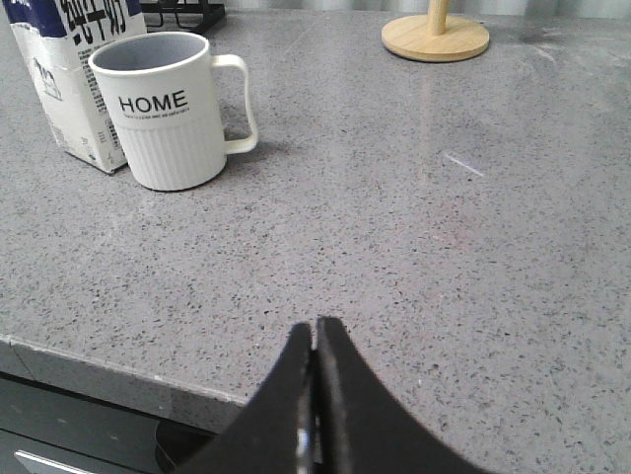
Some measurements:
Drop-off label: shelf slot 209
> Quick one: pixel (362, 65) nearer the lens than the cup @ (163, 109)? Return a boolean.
False
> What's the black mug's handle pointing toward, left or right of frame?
The mug is white, not black, and its handle points to the right.
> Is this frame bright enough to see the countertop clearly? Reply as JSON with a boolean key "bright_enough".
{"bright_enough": true}
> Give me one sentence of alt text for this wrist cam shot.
A mug and a carton stand on a speckled grey countertop, with dark gripper fingers in the foreground.
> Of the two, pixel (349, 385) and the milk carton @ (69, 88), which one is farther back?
milk carton @ (69, 88)
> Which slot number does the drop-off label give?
Slot 209
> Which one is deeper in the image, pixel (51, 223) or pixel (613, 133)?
pixel (613, 133)
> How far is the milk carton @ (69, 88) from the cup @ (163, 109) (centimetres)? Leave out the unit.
7.9
